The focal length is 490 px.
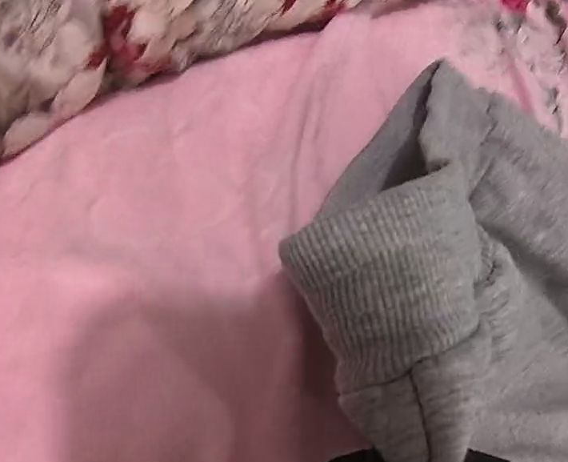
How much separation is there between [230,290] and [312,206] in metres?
0.060

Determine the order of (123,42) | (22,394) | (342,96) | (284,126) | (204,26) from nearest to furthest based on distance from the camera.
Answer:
1. (22,394)
2. (123,42)
3. (204,26)
4. (284,126)
5. (342,96)

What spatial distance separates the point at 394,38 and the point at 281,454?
0.280m

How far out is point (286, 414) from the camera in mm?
172

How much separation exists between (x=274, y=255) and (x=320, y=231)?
0.284 feet

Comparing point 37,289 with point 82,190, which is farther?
point 82,190

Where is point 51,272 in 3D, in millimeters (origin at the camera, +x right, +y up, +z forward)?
(-87, -12, 167)

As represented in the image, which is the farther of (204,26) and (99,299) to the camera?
(204,26)

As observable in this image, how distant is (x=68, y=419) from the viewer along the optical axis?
0.143 metres

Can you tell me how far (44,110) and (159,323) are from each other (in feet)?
0.320

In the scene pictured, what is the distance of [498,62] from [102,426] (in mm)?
368

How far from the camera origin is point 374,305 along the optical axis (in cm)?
11.1

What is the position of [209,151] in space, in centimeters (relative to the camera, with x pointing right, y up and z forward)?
(-3.5, 3.6, 22.3)

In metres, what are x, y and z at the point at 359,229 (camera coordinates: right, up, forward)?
(0.018, 0.000, 0.118)

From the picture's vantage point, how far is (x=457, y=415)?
0.296 ft

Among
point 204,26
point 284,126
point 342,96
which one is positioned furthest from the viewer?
point 342,96

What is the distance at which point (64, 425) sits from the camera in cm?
14.1

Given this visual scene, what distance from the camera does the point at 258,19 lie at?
0.241 metres

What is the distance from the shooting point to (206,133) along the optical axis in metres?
0.227

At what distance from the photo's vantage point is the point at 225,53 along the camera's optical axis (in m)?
0.254

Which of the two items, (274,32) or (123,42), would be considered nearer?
(123,42)

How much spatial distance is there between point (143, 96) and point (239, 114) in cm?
4.9

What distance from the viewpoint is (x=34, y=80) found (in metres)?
0.164
